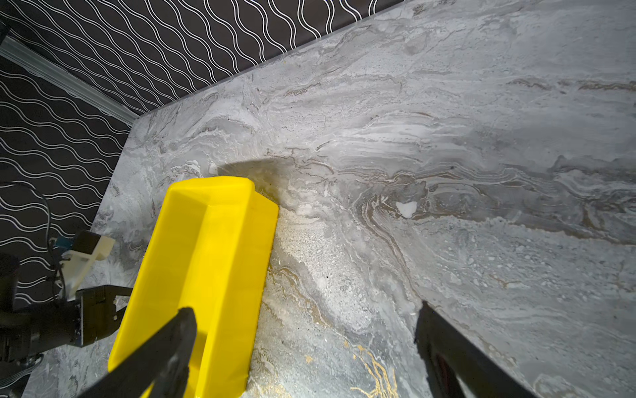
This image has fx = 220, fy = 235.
What is the distance between the camera and the bin near (213,258)? Round it. It's 35cm away.
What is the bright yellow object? An open plastic bin
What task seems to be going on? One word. Manipulation
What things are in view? Yellow bin, marbled grey surface, dark wavy-patterned panels, gripper fingers, dark mechanical device
Estimate the camera's range to pixel (555,12). Round it. About 24cm from the camera.
Check: pixel (414,59) nearer than 39cm to camera? True or false? True
